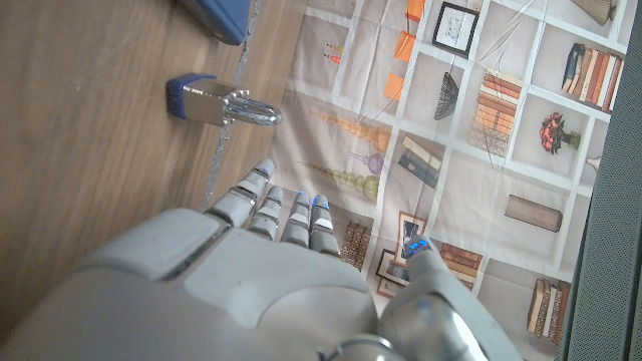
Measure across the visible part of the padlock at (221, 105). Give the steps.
Real size ≈ 3.1 cm
Endpoints: (218, 126), (226, 84)
Apparent size = √((226 − 218)² + (126 − 84)²) = 43 px
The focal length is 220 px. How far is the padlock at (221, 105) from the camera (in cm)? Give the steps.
Depth = focal length × real size / apparent size = 220 × 3.1 / 43 = 15.9 cm
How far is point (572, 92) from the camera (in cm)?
57.6
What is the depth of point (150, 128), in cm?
14.9
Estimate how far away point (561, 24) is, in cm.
57.2
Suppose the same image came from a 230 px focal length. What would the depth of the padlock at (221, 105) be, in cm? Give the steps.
Depth = focal length × real size / apparent size = 230 × 3.1 / 43 = 16.6 cm
